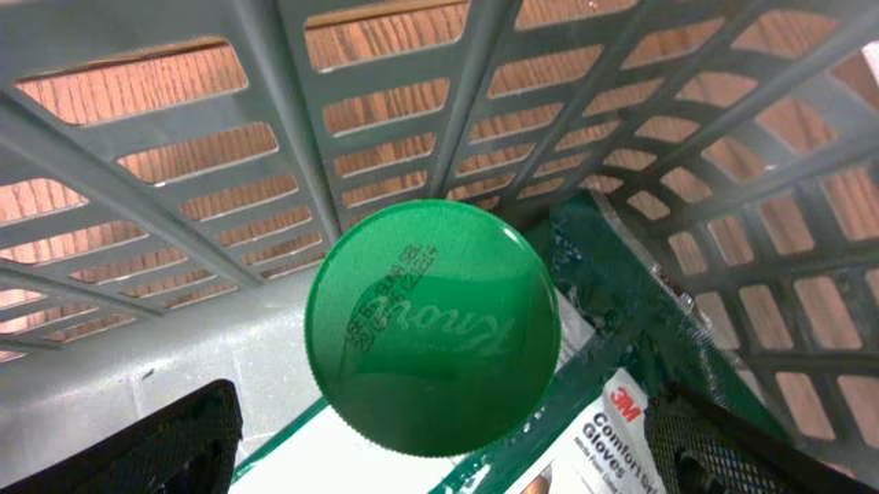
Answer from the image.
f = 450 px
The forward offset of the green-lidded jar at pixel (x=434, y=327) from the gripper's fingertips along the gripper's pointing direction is 23 mm.
